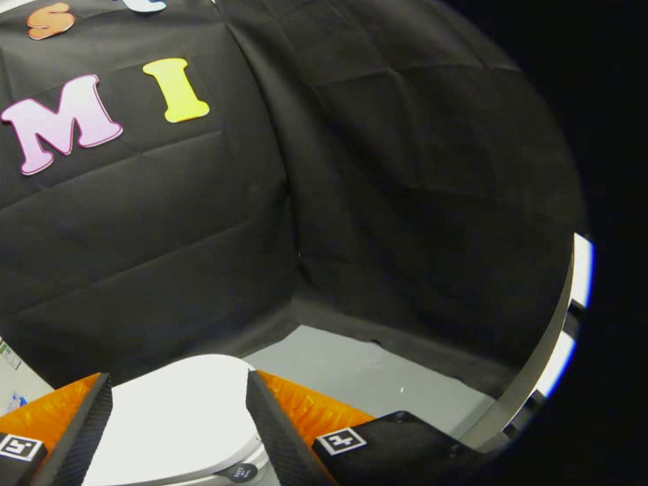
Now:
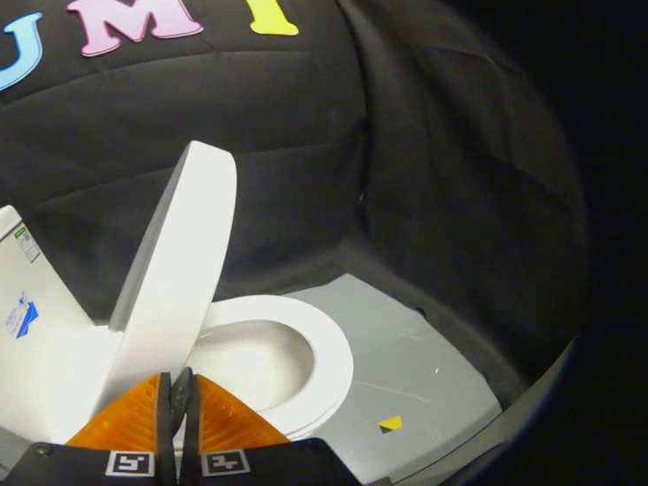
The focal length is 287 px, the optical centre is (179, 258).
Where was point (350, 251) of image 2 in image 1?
[301, 304]
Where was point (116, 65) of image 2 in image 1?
[54, 181]
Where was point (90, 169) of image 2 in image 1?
[51, 281]
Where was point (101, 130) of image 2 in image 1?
[52, 246]
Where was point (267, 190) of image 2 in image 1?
[208, 272]
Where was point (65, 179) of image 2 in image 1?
[31, 292]
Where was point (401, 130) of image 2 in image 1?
[318, 185]
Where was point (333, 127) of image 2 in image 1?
[255, 200]
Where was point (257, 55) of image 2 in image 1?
[174, 148]
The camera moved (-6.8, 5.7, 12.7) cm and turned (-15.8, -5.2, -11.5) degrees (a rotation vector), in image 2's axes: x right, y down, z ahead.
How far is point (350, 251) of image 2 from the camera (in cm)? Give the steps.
Match in image 1: (301, 304)
Lens distortion: too large to triangulate
Estimated depth ≈ 99.0 cm
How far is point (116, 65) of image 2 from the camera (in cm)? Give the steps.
Match in image 1: (54, 181)
Lens distortion: too large to triangulate
Estimated depth ≈ 59.1 cm
